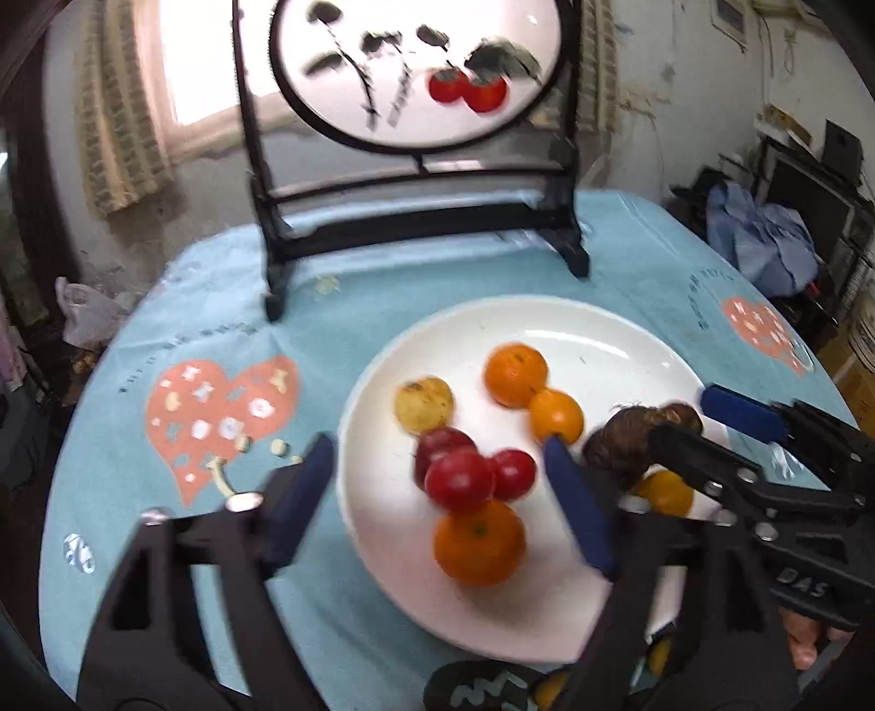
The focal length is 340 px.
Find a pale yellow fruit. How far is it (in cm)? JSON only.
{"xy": [424, 405], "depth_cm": 19.3}
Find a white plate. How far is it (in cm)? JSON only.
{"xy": [602, 339], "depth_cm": 25.3}
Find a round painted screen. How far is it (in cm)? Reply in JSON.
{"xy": [421, 71], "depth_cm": 24.2}
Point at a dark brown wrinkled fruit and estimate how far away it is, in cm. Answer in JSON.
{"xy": [618, 441], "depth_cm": 15.5}
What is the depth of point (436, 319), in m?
0.25
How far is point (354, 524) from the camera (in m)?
0.14
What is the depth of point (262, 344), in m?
0.28
